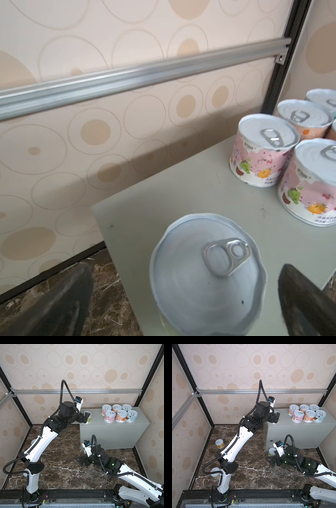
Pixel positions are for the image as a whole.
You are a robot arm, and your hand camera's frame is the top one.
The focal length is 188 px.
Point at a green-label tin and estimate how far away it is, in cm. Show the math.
Pixel: (210, 294)
Edges: (149, 274), (266, 274)
Size in the image = 266 - 149 = 117 px
Real size ≈ 7.5 cm
Distance = focal length · real size / size in the image = 188 · 7.5 / 117 = 12.1 cm
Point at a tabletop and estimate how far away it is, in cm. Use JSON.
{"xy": [194, 189], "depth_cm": 24.8}
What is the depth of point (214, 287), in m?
0.115
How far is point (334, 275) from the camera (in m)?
0.506
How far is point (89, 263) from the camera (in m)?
0.524
